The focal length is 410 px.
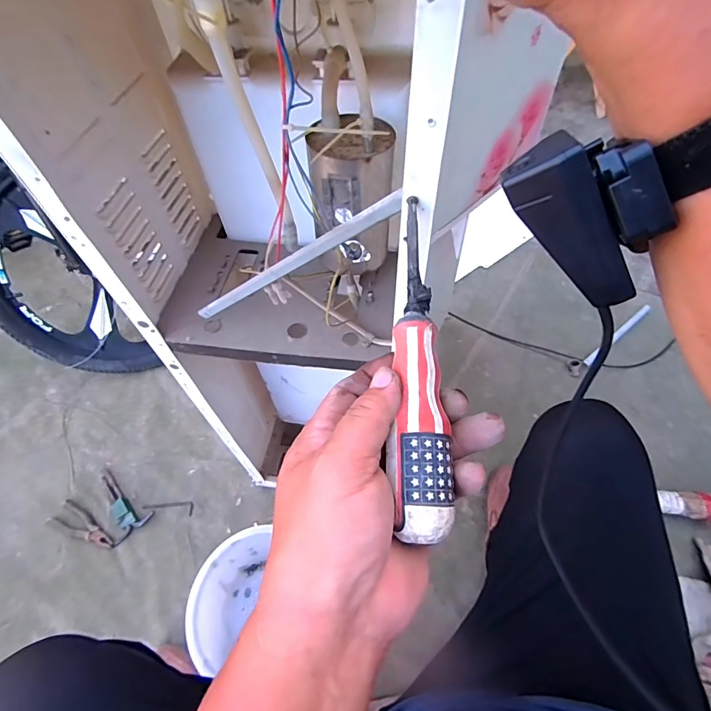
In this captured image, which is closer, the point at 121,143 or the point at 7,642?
the point at 121,143

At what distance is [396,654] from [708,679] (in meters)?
0.493

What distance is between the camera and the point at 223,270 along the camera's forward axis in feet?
1.681

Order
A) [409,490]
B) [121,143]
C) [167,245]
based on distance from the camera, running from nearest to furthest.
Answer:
1. [409,490]
2. [121,143]
3. [167,245]

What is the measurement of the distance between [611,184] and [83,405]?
1226 millimetres

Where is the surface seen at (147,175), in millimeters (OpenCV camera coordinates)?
(-215, -186, 425)

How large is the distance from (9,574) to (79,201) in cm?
94.1

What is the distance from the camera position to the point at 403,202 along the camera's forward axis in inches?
10.43

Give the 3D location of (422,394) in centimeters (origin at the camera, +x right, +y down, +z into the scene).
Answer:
(3.4, 2.0, 21.1)

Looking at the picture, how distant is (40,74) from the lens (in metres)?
0.304

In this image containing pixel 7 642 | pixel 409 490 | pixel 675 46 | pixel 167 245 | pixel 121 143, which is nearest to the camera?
pixel 675 46

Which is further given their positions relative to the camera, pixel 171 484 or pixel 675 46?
pixel 171 484

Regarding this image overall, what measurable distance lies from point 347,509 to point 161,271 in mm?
403

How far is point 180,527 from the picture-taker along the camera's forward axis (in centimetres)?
87.9

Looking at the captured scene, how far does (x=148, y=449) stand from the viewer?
3.262 ft

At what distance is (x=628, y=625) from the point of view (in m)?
0.349

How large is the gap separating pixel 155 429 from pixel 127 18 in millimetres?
856

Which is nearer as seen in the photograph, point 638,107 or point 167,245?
point 638,107

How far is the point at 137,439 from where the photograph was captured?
1.009 m

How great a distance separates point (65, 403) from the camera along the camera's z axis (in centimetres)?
106.2

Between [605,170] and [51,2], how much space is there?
0.406m

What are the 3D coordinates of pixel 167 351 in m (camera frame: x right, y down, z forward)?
(-0.218, -0.005, 0.476)

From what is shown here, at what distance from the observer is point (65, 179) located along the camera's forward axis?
1.078 ft
